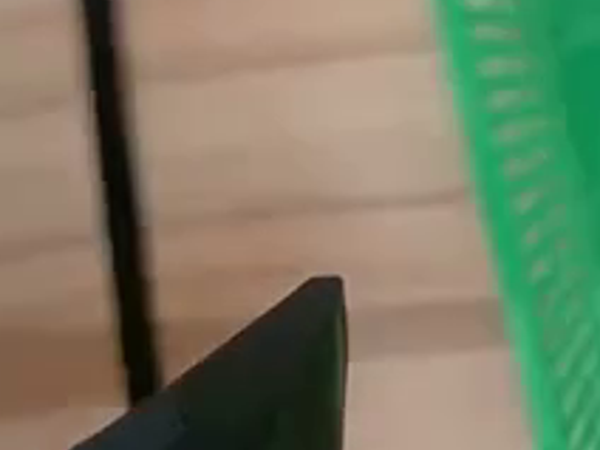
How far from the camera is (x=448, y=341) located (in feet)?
0.786

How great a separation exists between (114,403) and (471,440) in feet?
0.336

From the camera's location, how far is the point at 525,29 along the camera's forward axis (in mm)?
217

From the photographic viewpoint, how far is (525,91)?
206 mm

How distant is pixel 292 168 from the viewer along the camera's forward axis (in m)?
0.248

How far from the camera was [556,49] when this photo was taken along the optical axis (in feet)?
0.721

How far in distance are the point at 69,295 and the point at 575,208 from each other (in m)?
0.146

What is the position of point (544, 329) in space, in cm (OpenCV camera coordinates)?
(4.8, 2.0, 17.4)

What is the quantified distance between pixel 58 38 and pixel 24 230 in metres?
0.056

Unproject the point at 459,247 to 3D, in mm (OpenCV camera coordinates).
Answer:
(42, 6, 235)

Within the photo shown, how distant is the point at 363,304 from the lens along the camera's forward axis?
246mm

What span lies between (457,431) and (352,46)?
0.105 meters

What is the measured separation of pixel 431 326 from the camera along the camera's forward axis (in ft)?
0.789

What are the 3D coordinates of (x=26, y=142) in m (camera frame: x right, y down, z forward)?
(-0.077, -0.024, 0.274)

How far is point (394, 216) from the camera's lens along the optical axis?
0.240 meters

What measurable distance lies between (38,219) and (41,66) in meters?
0.044

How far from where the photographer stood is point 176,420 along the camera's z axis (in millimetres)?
72
